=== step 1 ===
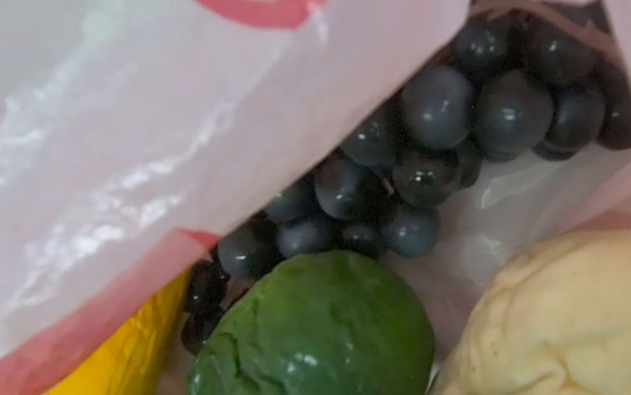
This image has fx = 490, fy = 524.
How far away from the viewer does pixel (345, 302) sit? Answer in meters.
It's 0.133 m away.
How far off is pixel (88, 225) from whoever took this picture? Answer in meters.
0.086 m or so.
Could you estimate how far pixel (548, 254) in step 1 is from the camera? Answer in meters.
About 0.093 m.
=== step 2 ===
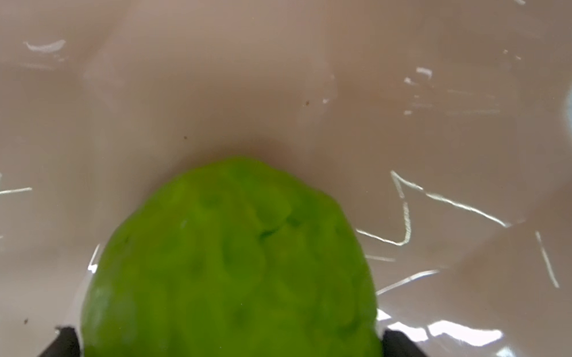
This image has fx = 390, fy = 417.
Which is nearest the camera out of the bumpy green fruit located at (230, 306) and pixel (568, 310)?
The bumpy green fruit located at (230, 306) is closest.
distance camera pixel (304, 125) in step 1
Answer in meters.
The depth is 0.080 m.
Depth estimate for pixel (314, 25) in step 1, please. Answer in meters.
About 0.073 m.
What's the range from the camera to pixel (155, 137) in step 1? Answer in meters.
I'd say 0.081 m.
